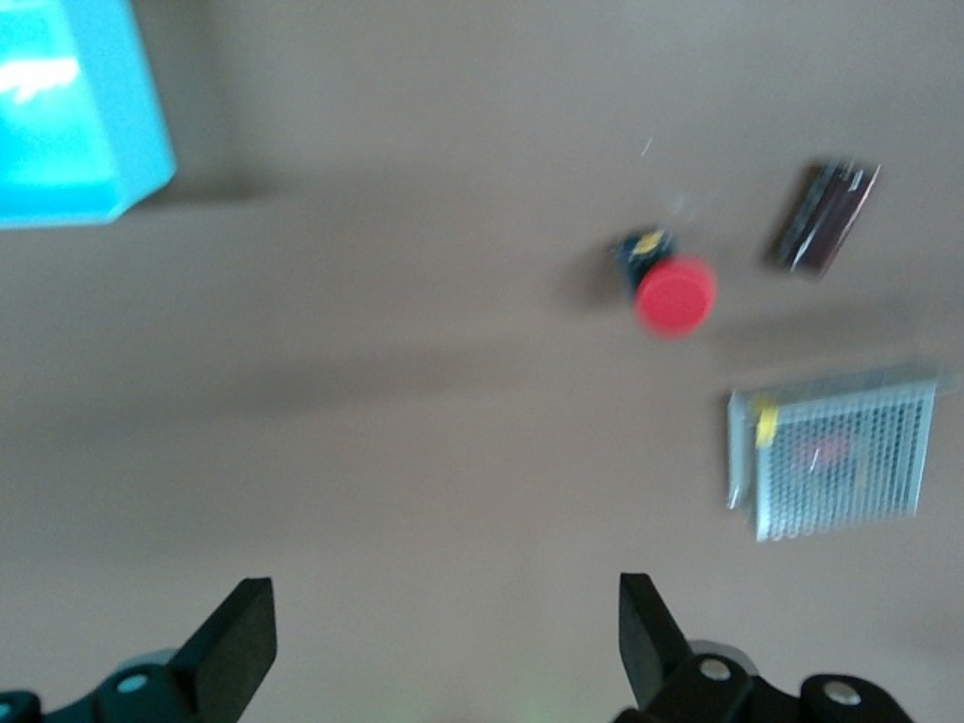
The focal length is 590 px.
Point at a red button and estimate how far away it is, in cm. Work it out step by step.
Position in the image: (678, 289)
Edges: (651, 270), (702, 321)
Span in pixels = sqrt((702 - 651)^2 + (321 - 270)^2) = 72 px
True span: about 3.8 cm
Distance = focal length * true span / span in pixels = 590 * 3.8 / 72 = 31.1 cm
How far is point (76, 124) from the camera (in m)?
0.322
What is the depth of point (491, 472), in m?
0.426
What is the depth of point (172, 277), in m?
0.360
